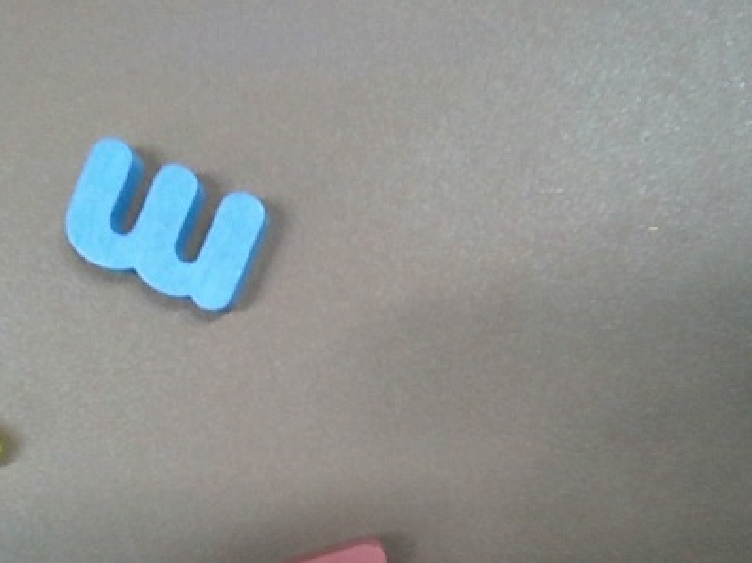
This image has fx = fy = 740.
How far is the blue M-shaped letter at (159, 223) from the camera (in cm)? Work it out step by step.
Actual span ≈ 3.7 cm
Opposite edges: (76, 189), (252, 262)
Span in pixels = √((252 − 76)² + (262 − 189)²) = 191 px
Distance from the camera = focal length × actual span ÷ span in pixels = 740 × 3.7 ÷ 191 = 14.3 cm
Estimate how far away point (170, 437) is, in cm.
15.0
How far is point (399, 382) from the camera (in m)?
0.150
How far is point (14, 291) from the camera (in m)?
0.148
